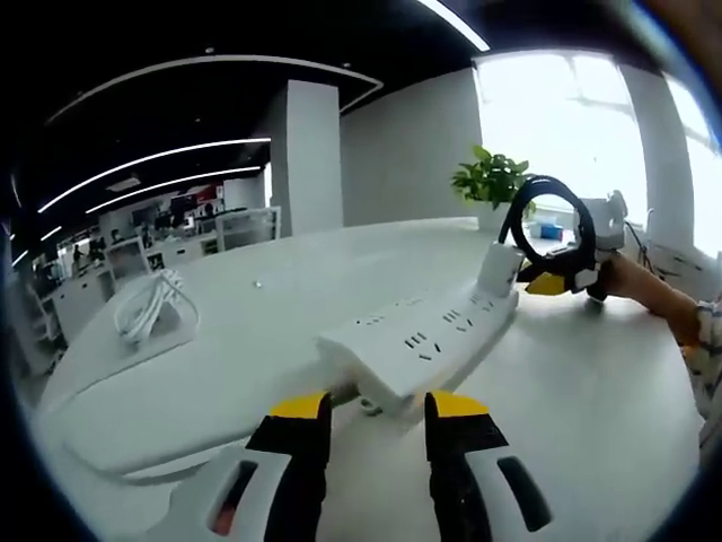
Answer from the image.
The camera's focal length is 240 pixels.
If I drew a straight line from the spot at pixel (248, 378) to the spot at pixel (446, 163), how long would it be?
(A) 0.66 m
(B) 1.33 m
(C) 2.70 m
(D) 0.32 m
(C)
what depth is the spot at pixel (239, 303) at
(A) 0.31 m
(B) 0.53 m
(A)
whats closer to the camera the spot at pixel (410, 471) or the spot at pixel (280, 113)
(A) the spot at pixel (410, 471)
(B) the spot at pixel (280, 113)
(A)
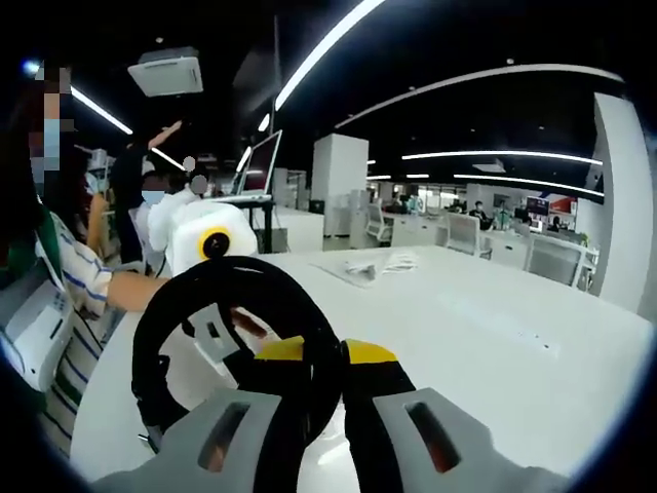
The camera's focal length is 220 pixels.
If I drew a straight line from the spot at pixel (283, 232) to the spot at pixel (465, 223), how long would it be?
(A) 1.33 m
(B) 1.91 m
(B)
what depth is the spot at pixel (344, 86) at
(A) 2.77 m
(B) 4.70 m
(A)
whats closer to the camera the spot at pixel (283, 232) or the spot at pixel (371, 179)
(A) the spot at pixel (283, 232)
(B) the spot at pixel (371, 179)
(A)
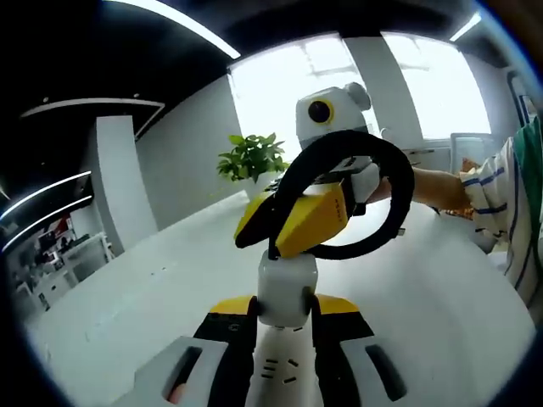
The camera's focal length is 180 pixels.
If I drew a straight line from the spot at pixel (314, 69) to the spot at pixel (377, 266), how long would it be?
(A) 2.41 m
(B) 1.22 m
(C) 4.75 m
(A)
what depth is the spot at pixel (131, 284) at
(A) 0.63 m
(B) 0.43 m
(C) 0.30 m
(C)
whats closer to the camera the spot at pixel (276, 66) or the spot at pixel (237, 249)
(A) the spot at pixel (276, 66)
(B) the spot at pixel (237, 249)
(B)
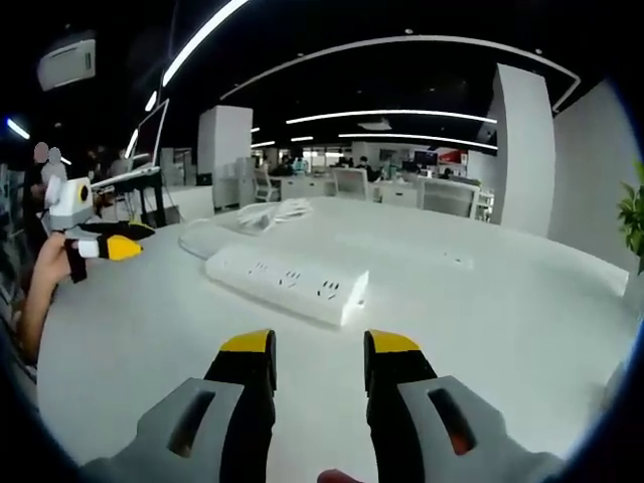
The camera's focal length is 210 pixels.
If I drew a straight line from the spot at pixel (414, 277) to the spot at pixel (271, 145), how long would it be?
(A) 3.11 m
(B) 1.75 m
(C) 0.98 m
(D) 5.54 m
(D)
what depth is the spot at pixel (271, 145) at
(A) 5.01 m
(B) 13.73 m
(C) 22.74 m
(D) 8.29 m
(A)
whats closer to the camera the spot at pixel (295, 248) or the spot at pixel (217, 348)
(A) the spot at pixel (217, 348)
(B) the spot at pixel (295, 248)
(A)
